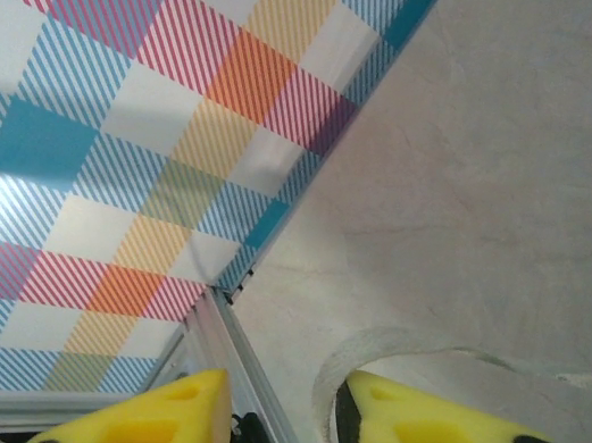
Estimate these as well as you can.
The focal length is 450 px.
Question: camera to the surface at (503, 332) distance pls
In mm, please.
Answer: 368

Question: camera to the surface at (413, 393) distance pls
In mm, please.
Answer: 79

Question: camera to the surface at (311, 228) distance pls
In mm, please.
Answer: 562

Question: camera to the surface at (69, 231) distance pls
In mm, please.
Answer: 535

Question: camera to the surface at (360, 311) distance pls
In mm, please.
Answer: 475

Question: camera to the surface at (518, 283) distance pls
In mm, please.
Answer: 371

